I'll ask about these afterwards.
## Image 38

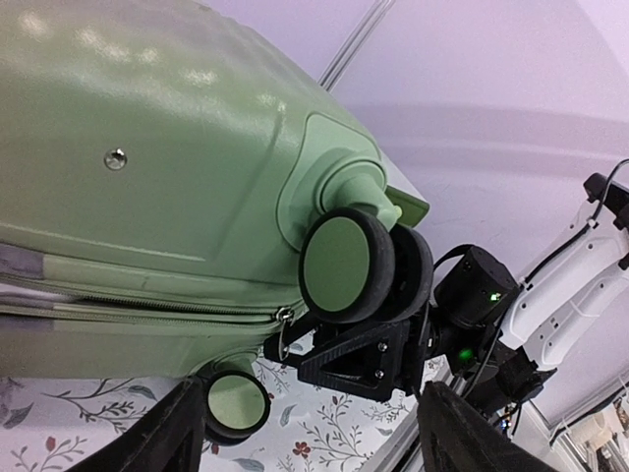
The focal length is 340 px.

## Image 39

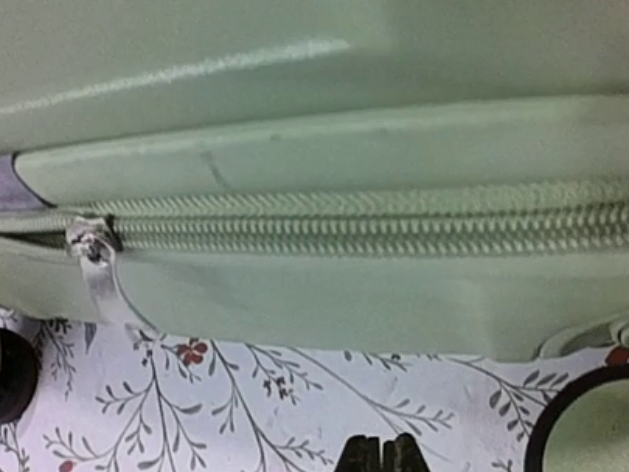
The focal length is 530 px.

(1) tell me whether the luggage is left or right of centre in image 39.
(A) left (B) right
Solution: B
